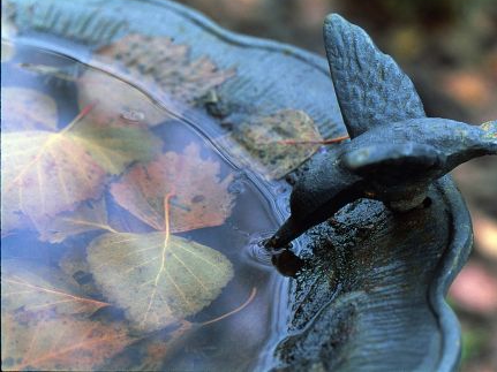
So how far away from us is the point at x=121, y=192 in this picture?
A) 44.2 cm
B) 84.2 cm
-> A
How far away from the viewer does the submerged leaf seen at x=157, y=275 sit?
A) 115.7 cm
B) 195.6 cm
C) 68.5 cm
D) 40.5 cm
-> D
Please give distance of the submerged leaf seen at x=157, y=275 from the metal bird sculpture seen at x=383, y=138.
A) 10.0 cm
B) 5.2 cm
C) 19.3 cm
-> A
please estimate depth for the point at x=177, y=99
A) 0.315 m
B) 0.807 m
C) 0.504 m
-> C
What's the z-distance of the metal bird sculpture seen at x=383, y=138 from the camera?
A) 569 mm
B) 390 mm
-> B
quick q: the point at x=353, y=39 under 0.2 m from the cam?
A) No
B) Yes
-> A
